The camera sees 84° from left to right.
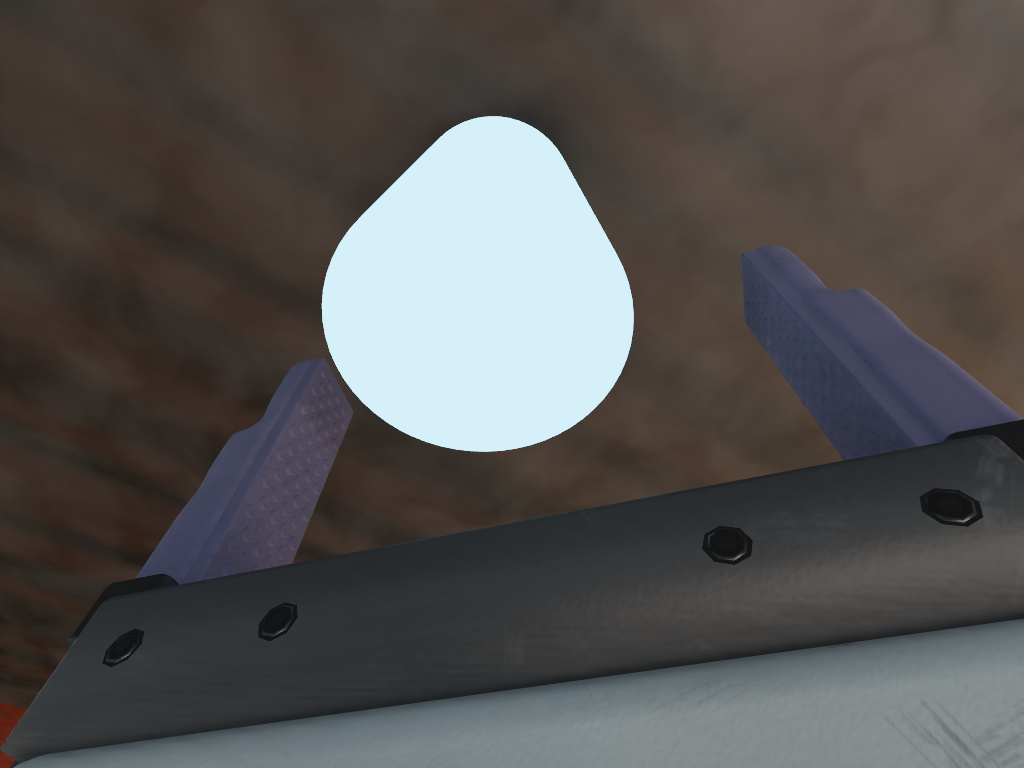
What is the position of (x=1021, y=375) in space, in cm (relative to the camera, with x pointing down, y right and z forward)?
(-0.4, 21.9, 24.3)

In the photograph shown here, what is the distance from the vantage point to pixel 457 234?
203mm

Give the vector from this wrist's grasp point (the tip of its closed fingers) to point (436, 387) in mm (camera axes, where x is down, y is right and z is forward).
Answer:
(13, -25, 0)

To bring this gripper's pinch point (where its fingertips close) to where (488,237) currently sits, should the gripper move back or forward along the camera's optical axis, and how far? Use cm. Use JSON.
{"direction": "forward", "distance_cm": 5.1}

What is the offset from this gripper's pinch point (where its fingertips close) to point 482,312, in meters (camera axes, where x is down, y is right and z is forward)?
(-0.012, -0.015, 0.038)

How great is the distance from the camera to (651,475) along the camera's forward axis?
278mm

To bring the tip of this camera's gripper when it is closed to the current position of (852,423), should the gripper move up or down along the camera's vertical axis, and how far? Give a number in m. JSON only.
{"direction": "down", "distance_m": 0.019}

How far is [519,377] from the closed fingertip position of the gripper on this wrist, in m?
0.01

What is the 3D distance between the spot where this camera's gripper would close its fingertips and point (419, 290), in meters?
0.05

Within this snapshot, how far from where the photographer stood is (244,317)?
0.23 metres

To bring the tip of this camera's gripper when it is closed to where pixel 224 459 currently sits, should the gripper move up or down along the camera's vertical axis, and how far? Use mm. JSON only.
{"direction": "down", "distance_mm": 28}

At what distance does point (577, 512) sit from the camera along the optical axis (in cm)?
6.6

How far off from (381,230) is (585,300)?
5.8 centimetres

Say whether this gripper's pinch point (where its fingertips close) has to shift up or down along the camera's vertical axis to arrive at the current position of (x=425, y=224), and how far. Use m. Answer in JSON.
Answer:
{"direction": "up", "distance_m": 0.044}

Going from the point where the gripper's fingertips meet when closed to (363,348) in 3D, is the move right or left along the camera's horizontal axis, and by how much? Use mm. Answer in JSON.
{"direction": "left", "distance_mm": 40}

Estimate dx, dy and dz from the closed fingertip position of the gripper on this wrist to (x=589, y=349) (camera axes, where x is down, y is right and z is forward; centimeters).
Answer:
(0.3, 1.5, -0.9)

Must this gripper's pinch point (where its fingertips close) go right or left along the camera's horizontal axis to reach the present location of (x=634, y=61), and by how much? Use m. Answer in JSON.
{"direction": "right", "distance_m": 0.034}

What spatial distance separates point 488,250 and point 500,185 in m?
0.10

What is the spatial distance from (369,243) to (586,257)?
6.2cm

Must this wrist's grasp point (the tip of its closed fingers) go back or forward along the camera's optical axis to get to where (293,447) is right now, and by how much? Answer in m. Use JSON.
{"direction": "back", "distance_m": 0.022}
